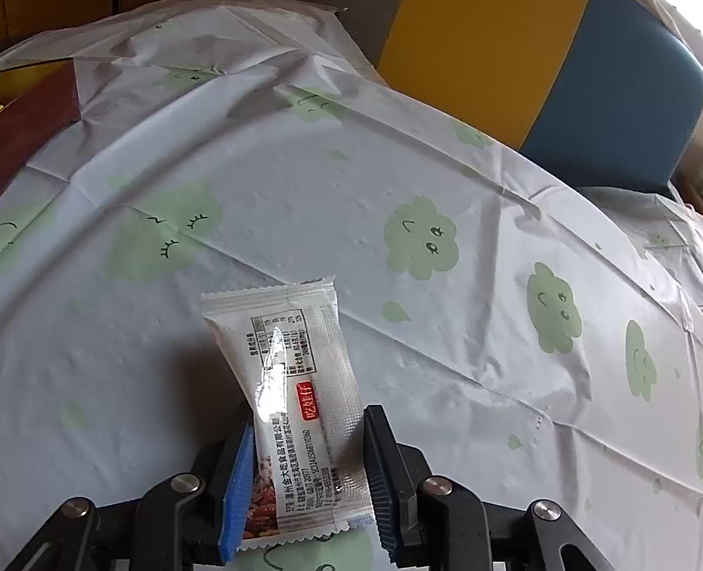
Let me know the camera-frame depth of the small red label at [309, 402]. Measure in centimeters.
It's 11.0 cm away.
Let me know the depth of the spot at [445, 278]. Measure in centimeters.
It's 19.0 cm away.
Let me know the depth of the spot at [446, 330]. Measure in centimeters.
It's 17.0 cm away.
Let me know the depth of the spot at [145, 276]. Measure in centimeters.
It's 14.0 cm away.
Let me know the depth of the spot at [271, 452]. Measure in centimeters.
It's 9.9 cm away.
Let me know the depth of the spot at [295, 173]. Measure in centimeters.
It's 20.5 cm away.
